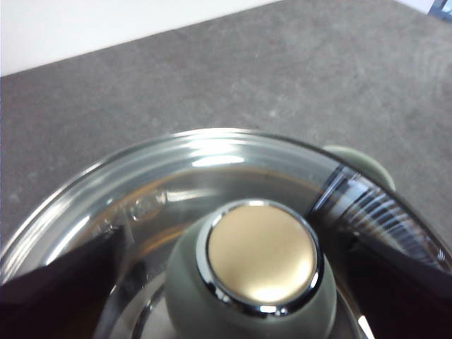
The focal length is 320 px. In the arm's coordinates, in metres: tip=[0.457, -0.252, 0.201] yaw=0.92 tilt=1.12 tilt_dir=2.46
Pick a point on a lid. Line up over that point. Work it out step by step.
Lid: pixel (159, 185)
Where the gripper would land: (230, 234)
Error right in the image ≈ -0.044 m
Error up in the image ≈ 0.067 m
Image right, in the arm's axes = (cos(yaw), sin(yaw)) = (cos(0.92), sin(0.92)) = (0.606, 0.796)
Image up, in the arm's axes = (-sin(yaw), cos(yaw)) = (-0.796, 0.606)
Move = error right × image right + error up × image up = -0.044 × (0.606, 0.796) + 0.067 × (-0.796, 0.606) = (-0.080, 0.006) m
New position = tip + move = (0.457, -0.252) + (-0.080, 0.006) = (0.377, -0.246) m
Length of the move = √((-0.080)² + 0.006²) = 0.080 m
Lined up before moving (within 0.02 m)? 0.080 ≥ 0.02, so no
